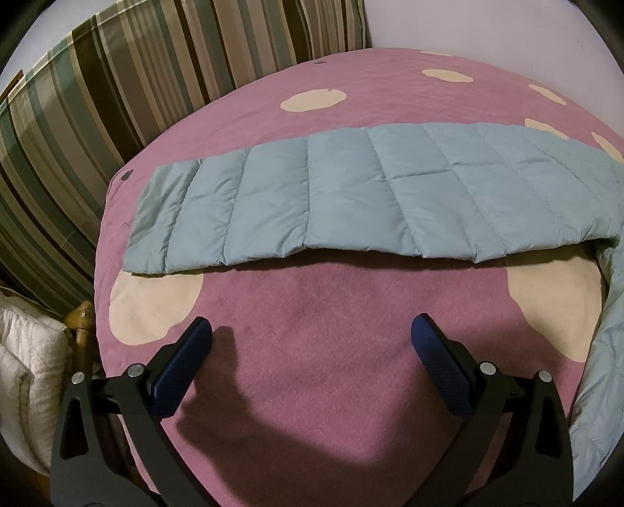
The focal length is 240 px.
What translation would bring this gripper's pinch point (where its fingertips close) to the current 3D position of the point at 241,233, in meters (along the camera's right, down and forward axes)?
(-0.041, -0.046, 0.008)

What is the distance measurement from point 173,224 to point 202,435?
143 mm

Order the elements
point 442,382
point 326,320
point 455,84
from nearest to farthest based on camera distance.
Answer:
point 442,382
point 326,320
point 455,84

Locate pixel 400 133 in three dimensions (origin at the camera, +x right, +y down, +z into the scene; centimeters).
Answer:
(7.6, -10.1, 17.7)

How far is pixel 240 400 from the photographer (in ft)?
0.296

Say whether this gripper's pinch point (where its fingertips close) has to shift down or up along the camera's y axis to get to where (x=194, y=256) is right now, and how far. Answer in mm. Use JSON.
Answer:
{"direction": "up", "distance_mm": 32}

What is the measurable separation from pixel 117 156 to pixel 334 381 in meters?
0.653

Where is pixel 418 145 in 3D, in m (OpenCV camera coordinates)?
(0.084, -0.085, 0.163)

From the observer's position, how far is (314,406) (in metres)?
0.085

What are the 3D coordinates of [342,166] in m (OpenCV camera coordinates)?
(0.022, -0.060, 0.160)

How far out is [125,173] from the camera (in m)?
0.354

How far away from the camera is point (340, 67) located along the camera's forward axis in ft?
1.424

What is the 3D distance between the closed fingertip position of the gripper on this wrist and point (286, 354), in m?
0.033

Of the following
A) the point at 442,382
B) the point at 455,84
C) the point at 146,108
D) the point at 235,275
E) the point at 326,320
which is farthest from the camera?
the point at 146,108

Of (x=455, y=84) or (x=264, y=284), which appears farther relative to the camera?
(x=455, y=84)

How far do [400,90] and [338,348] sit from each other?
0.355 meters

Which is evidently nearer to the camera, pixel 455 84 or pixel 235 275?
pixel 235 275

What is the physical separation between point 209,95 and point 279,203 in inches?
22.27

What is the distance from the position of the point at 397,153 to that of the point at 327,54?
756 millimetres

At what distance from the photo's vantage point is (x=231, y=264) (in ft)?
0.433

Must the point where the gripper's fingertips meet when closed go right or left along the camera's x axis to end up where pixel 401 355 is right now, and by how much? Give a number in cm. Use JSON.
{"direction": "right", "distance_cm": 3.9}

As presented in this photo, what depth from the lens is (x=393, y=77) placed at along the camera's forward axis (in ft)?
1.088

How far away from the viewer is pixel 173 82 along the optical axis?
39.7cm

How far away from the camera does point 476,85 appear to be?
0.280 meters

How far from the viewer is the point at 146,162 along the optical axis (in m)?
0.340

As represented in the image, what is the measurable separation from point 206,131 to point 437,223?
37.0 centimetres
